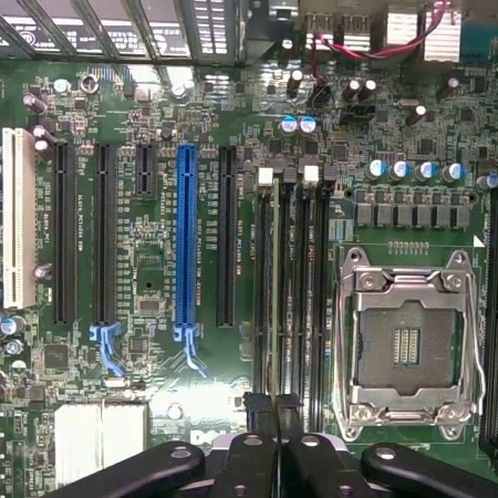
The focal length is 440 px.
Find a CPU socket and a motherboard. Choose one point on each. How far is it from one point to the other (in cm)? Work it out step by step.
CPU socket: pixel (406, 348), depth ≈ 23.0 cm
Motherboard: pixel (335, 238), depth ≈ 22.8 cm
Offset across the image ≈ 6.9 cm
Depth offset = 23.0 − 22.8 = 0.2 cm
Distance = √(offset across the image² + depth offset²) = √(6.9² + 0.2²) = 6.9 cm
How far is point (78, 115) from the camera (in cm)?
22.0
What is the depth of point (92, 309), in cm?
22.1
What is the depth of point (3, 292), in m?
0.218
